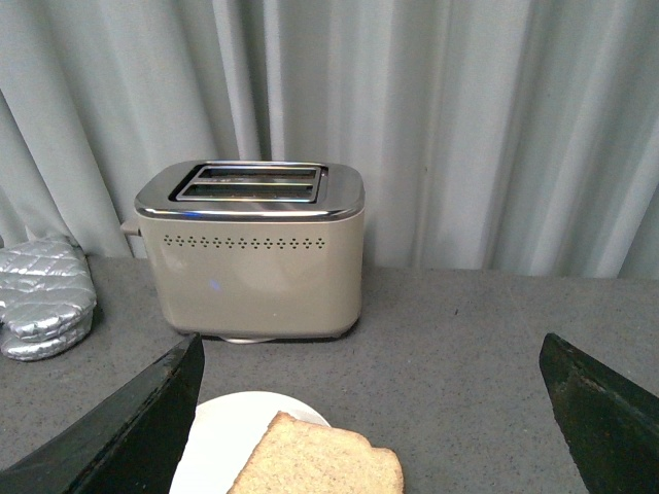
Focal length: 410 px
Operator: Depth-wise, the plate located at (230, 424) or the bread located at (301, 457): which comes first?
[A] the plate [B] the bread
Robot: [B] the bread
